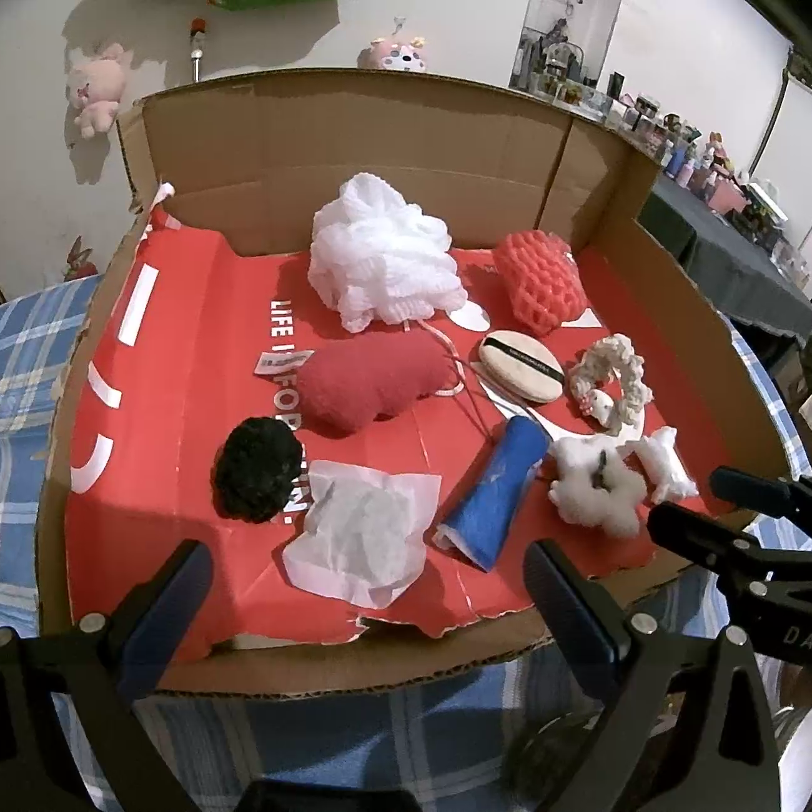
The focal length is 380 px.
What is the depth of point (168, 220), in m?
0.199
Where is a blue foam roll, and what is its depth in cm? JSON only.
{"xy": [475, 528], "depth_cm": 14.6}
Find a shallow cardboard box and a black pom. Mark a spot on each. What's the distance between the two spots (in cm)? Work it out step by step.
Shallow cardboard box: pixel (253, 153), depth ≈ 18.2 cm
Black pom: pixel (257, 469), depth ≈ 13.7 cm
Offset across the image ≈ 18.7 cm
Depth offset = 18.2 - 13.7 = 4.5 cm
Total distance = √(offset across the image² + depth offset²) = √(18.7² + 4.5²) = 19.2 cm
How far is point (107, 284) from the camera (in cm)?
13.8
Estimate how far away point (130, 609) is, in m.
0.069
